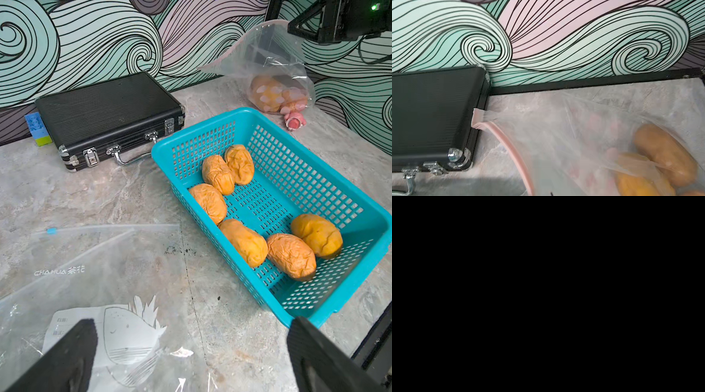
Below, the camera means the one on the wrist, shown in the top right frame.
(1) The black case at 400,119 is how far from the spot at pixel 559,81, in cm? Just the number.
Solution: 34
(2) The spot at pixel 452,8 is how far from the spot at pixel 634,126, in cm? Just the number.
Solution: 40
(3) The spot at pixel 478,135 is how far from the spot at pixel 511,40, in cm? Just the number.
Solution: 19
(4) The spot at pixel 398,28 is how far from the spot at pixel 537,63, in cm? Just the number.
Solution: 29
